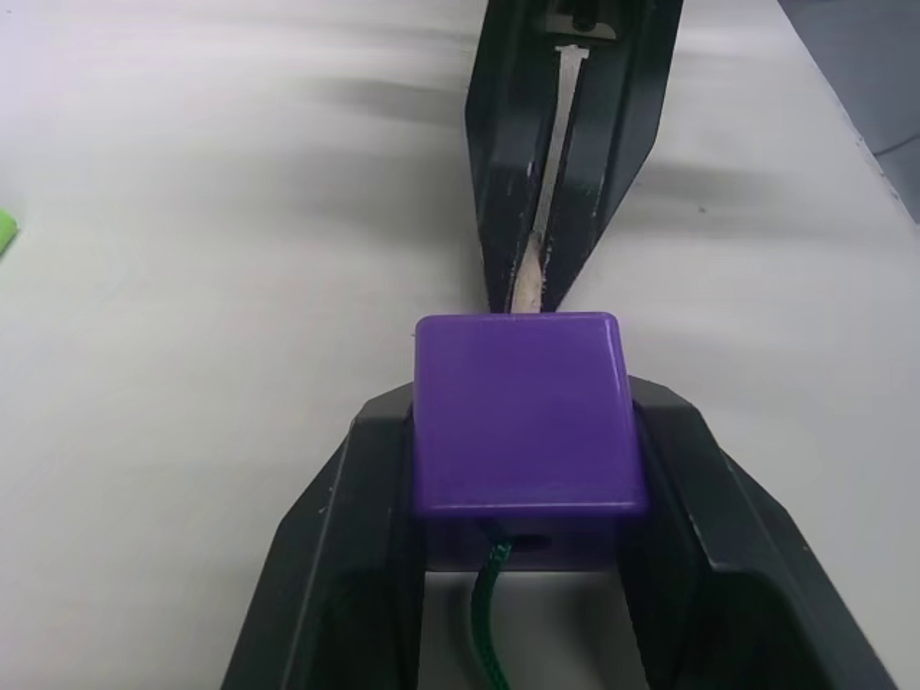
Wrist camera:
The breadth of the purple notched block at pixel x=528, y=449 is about 2.7 centimeters.
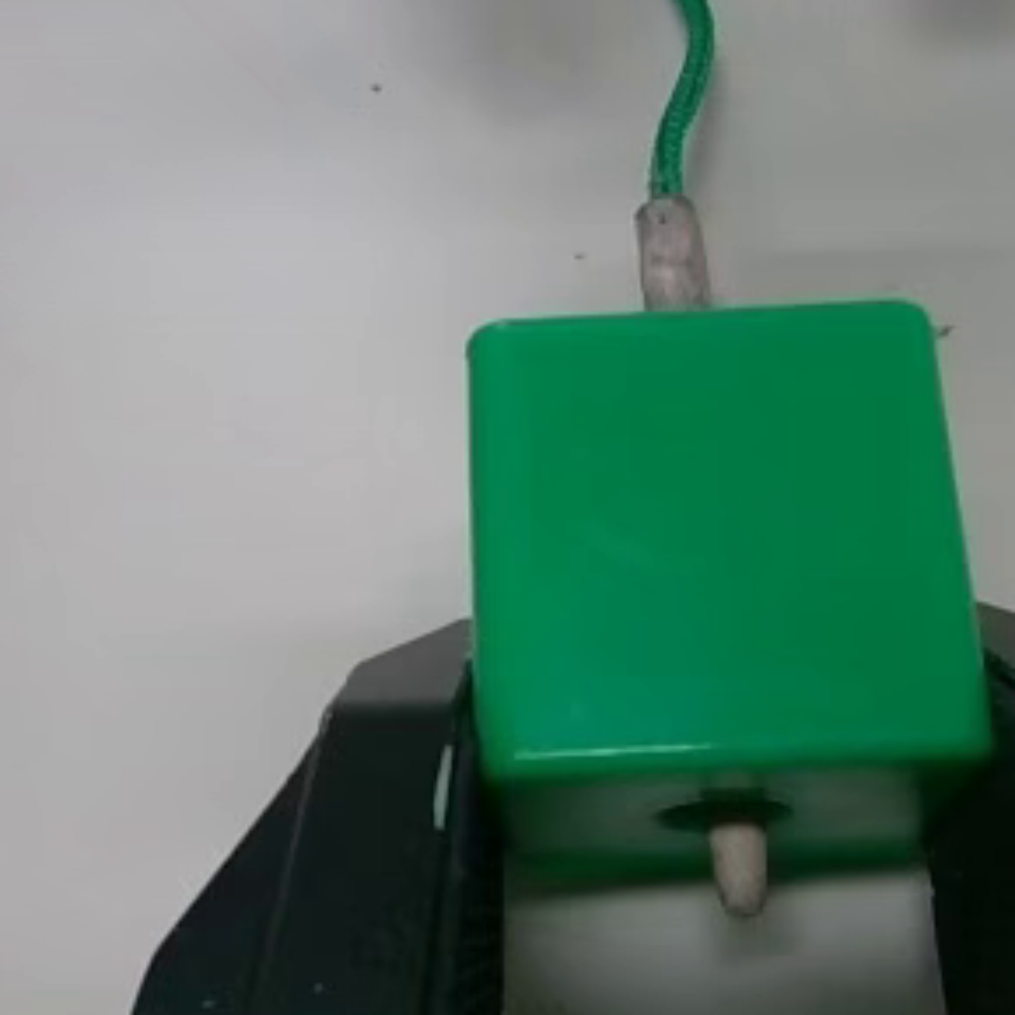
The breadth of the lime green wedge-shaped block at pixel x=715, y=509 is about 2.8 centimeters.
